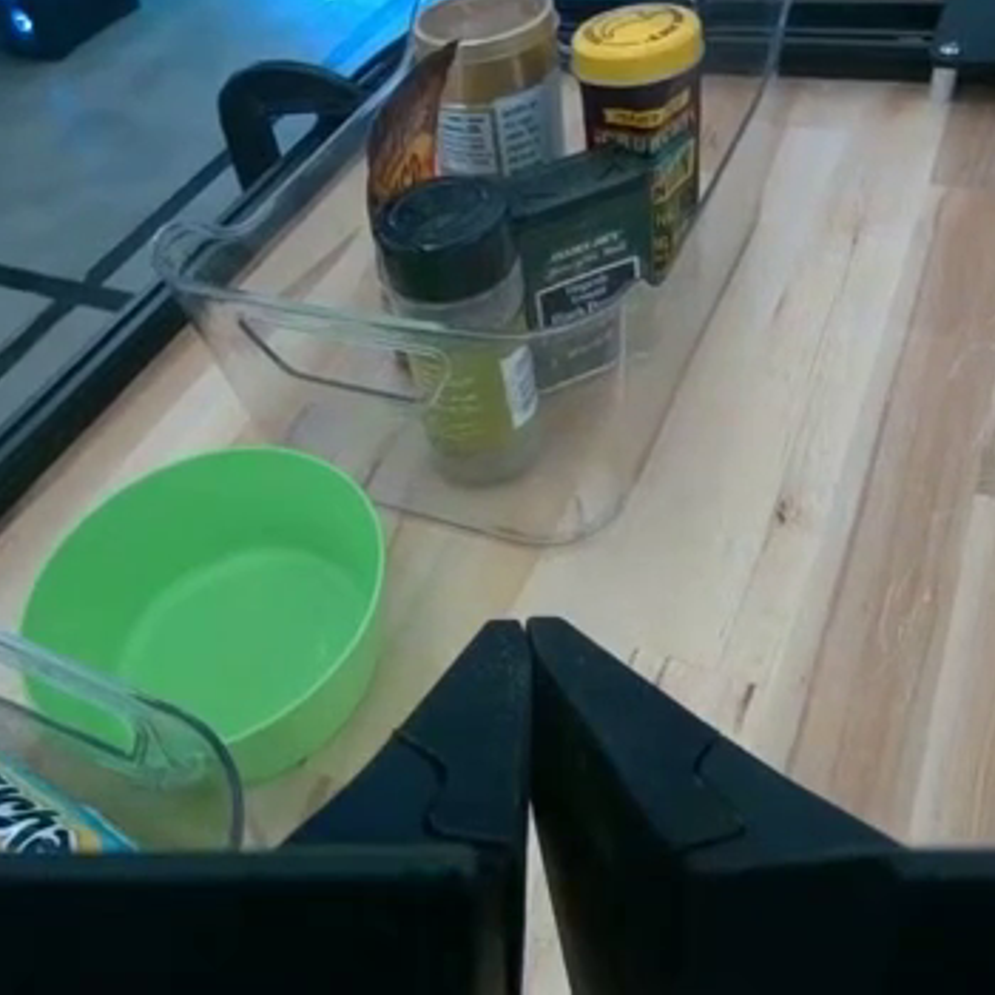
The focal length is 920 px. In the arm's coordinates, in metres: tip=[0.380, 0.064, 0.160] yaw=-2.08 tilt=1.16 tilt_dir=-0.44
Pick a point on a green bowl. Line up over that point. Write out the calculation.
Green bowl: pixel (206, 592)
Spot straight below the gripper: below the picture
Gap right in the picture: about -0.131 m
Gap up in the picture: about 0.156 m
Picture right, in the arm's axes = (cos(yaw), sin(yaw)) = (cos(-2.08), sin(-2.08)) = (-0.487, -0.873)
Picture up, in the arm's axes = (-sin(yaw), cos(yaw)) = (0.873, -0.487)
Move = gap right * picture right + gap up * picture up = -0.131 * (-0.487, -0.873) + 0.156 * (0.873, -0.487) = (0.200, 0.038) m
New position = tip + move = (0.380, 0.064) + (0.200, 0.038) = (0.580, 0.102) m
Distance to move = sqrt(0.200^2 + 0.038^2) = 0.204 m
Lined up already (within 0.02 m)? 0.204 >= 0.02, so no
